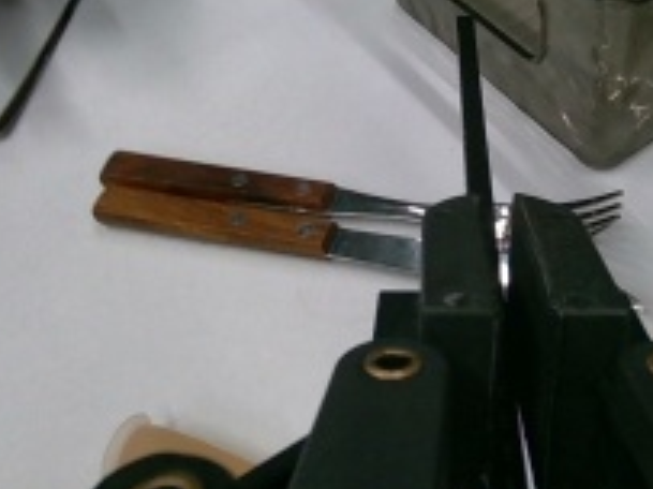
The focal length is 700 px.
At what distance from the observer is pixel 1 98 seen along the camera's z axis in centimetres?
35.2

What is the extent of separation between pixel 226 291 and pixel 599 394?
0.194 meters

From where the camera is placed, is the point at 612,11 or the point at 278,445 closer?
the point at 612,11

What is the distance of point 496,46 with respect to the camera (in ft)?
0.867

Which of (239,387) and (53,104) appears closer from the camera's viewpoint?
(239,387)

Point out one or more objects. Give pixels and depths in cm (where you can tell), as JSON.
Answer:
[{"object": "thin black chopstick", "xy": [474, 120]}, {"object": "slim long-handled spoon", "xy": [59, 27], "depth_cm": 37.8}]

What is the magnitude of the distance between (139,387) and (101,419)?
1.5cm

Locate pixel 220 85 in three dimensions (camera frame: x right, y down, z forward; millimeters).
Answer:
(-48, -73, 325)

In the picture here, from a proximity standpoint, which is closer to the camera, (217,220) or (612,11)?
(612,11)

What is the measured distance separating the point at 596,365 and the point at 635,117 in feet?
0.616

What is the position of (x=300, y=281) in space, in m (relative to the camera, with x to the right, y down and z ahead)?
(-0.008, 0.013, 0.250)

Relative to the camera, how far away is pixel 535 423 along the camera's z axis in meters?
0.079

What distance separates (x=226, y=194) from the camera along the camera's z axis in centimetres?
27.0

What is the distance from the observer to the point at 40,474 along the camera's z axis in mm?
230

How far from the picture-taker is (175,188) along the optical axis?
278 millimetres

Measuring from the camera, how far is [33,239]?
291mm

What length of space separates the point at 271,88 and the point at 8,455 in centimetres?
17.4

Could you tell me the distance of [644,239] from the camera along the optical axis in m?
0.228
